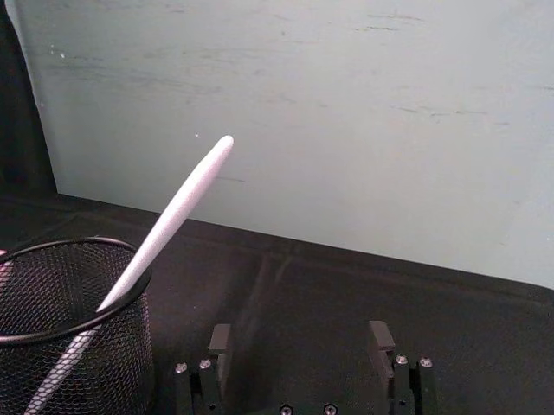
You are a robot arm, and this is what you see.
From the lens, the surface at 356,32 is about 59.4 centimetres away.
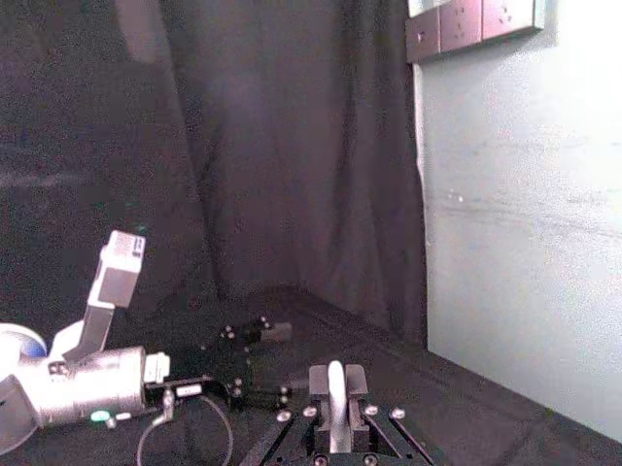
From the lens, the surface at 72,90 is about 64.4 centimetres away.
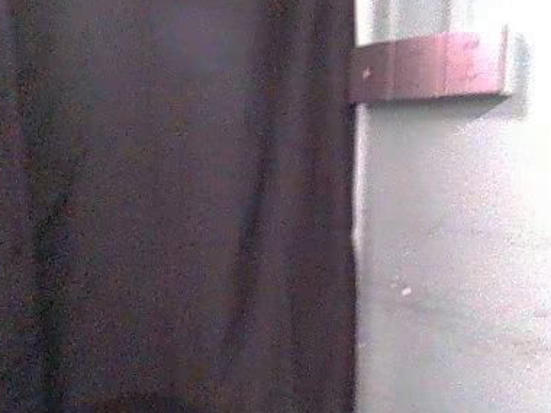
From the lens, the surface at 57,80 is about 78.3 centimetres away.
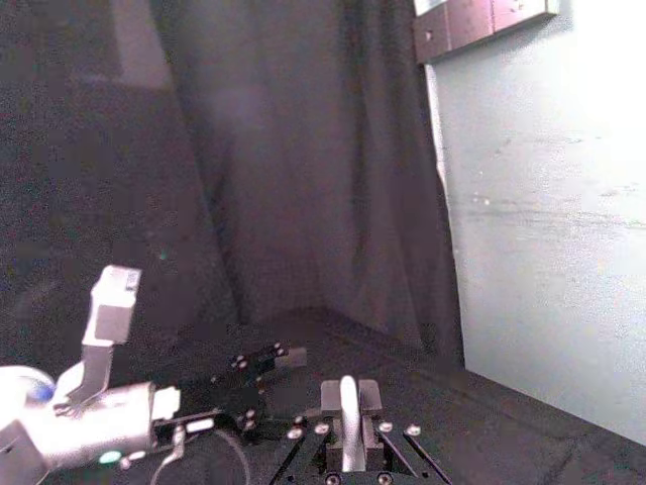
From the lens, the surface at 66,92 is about 65.2 centimetres away.
